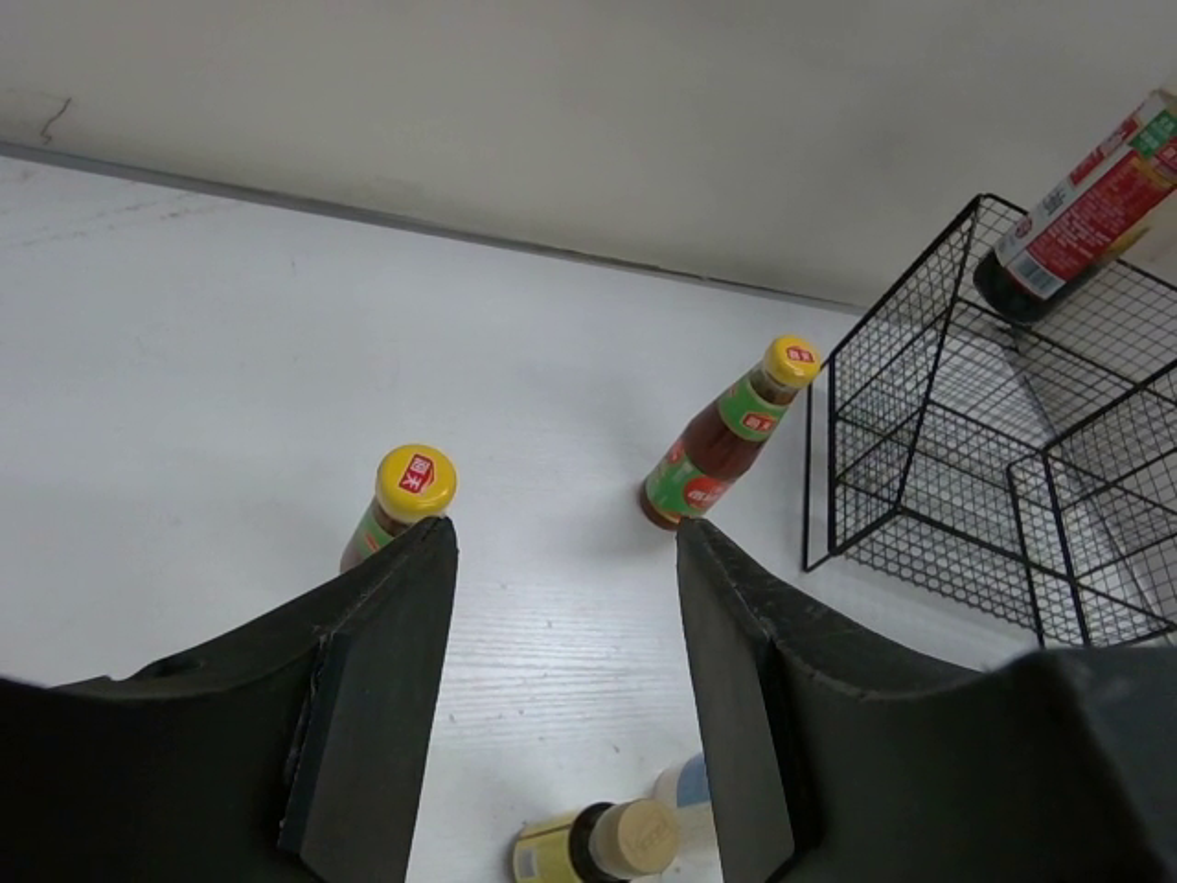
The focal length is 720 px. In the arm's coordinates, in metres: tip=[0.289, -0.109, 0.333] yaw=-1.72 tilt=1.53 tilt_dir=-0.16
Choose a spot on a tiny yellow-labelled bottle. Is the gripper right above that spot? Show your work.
Tiny yellow-labelled bottle: pixel (414, 477)
Going straight down, the gripper lands at: (389, 809)
Gap right in the image ~ -0.026 m (measured in the arm's xy plane; from this camera angle, the point appears right of the landing spot)
Gap up in the image ~ 0.092 m
Image right, in the arm's axes = (cos(yaw), sin(yaw)) = (cos(-1.72), sin(-1.72)) = (-0.149, -0.989)
Image up, in the arm's axes = (-sin(yaw), cos(yaw)) = (0.989, -0.149)
Move = gap right * image right + gap up * image up = -0.026 * (-0.149, -0.989) + 0.092 * (0.989, -0.149) = (0.095, 0.012) m
Goal = tip + move = (0.289, -0.109) + (0.095, 0.012) = (0.384, -0.097) m
Distance to move = sqrt(0.095**2 + 0.012**2) = 0.096 m
Lined up (within 0.02 m)? 0.096 >= 0.02, so no
